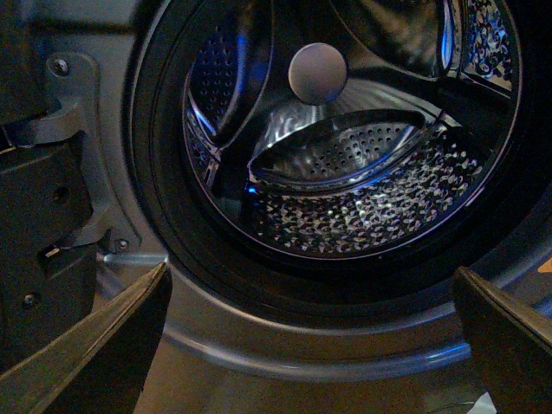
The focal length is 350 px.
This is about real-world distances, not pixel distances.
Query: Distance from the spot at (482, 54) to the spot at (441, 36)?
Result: Around 85 millimetres.
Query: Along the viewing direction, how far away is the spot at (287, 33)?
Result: Around 610 millimetres.
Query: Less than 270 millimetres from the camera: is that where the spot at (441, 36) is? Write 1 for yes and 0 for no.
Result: 0
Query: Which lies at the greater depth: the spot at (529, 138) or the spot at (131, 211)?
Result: The spot at (529, 138).
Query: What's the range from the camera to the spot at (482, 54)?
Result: Around 561 millimetres.
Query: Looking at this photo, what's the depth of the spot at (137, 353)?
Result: Around 80 millimetres.
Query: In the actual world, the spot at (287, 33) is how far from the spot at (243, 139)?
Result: Around 216 millimetres.
